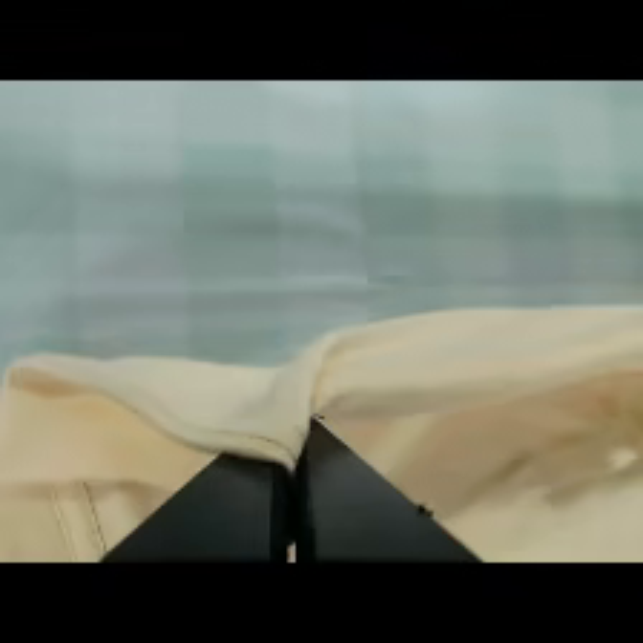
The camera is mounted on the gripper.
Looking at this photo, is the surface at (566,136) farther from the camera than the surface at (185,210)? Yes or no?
Yes.
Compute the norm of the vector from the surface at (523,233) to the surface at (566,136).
About 6.2 cm apart.
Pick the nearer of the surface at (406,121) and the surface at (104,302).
That's the surface at (104,302).
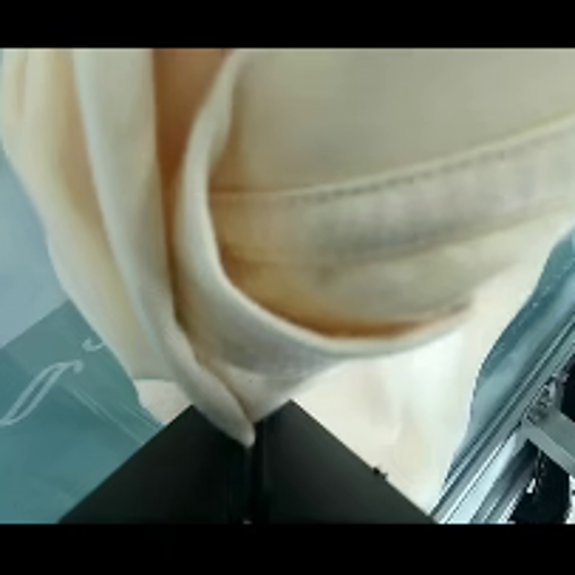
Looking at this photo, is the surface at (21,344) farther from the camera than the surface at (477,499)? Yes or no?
No.
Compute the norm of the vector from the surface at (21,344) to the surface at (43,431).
About 3.0 cm apart.
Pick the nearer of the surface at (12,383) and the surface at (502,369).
That's the surface at (12,383).
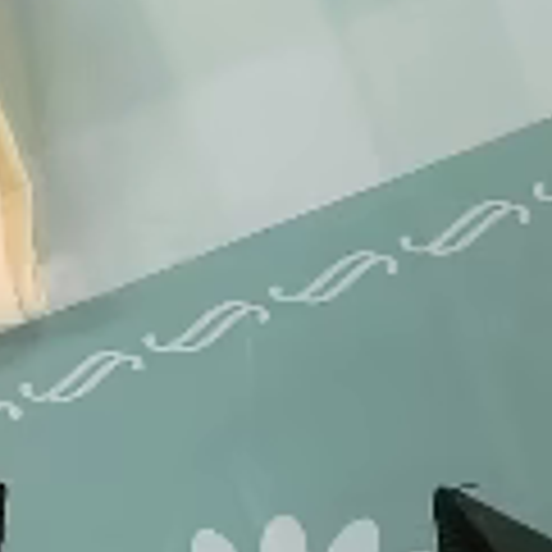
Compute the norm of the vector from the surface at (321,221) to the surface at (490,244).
About 4.3 cm apart.
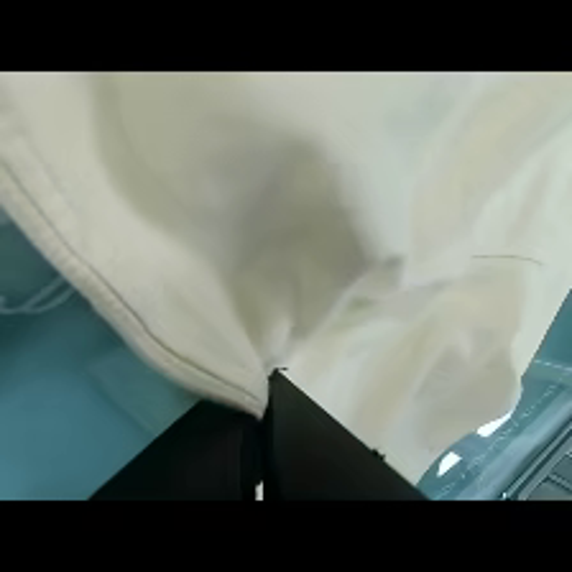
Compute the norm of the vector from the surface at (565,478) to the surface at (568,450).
About 2.6 cm apart.
